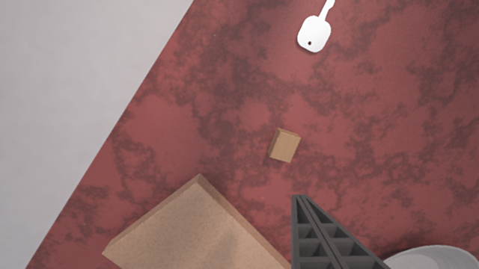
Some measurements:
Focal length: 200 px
### Align with the box at (193, 235): left or right? Reply in plain English.
left

### Align with the key at (315, 31): left or right? Reply in plain English.
right

### Align with pixel (210, 96): left or right? Reply in plain English.
left

### Align with pixel (179, 194): left or right? Reply in plain English.
left

### Align with pixel (319, 93): left or right? Reply in plain English.
right

### Along the viewing direction, how far away is the block at (284, 145)? Reply in plain English.
That's 20.6 cm.

### Approach-axis distance from fingertips to the box at (193, 235), please. Reply in plain English.
I'd say 9.2 cm.

### what's the forward distance to the key at (315, 31) from the fingertips along the approach axis
Reply in plain English.
About 9.6 cm.

